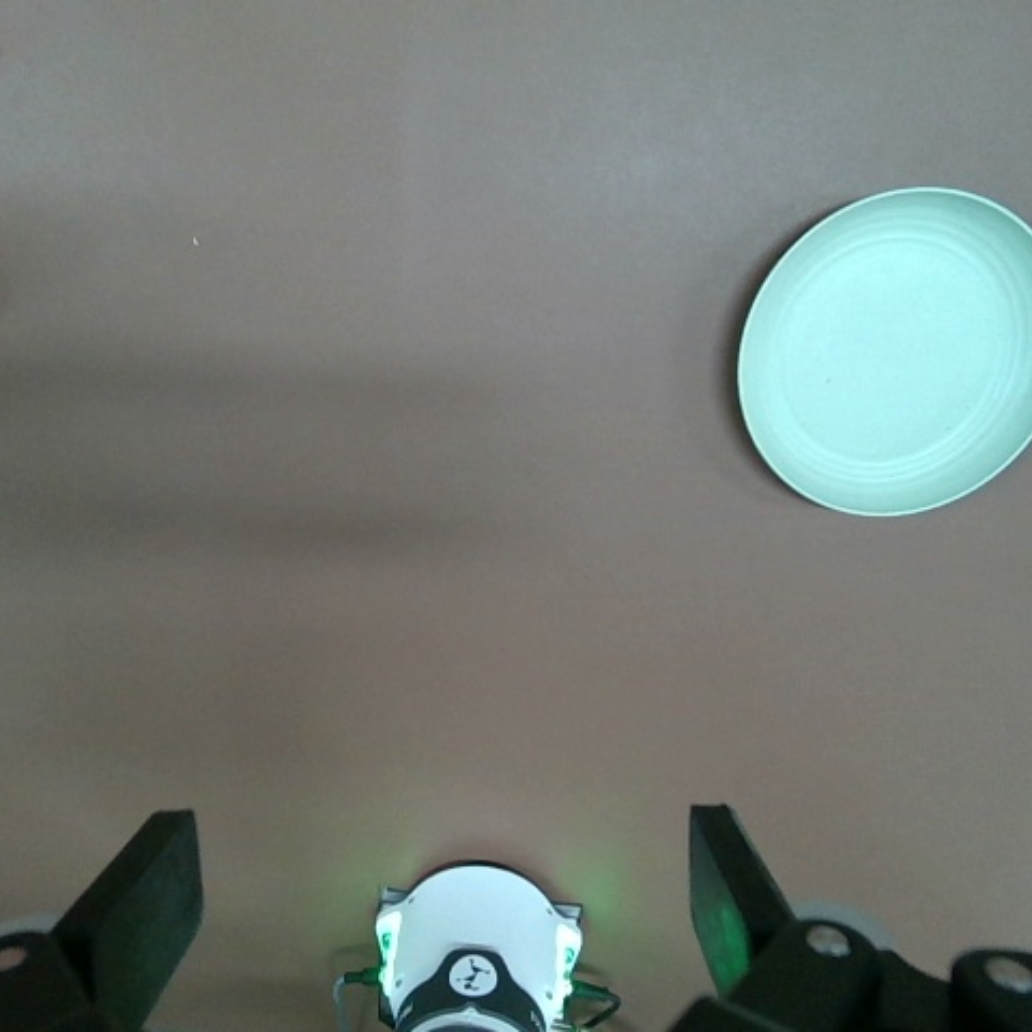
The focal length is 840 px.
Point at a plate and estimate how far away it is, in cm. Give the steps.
Pixel: (904, 355)
Edges: (779, 476), (1029, 227)
Size in pixels = √((1029 − 779)² + (476 − 227)²) = 353 px
Real size ≈ 23.0 cm
Distance = focal length × real size / size in pixels = 840 × 23.0 / 353 = 54.7 cm
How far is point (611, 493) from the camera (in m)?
0.634
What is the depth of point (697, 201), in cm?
56.7
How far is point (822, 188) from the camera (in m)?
0.561
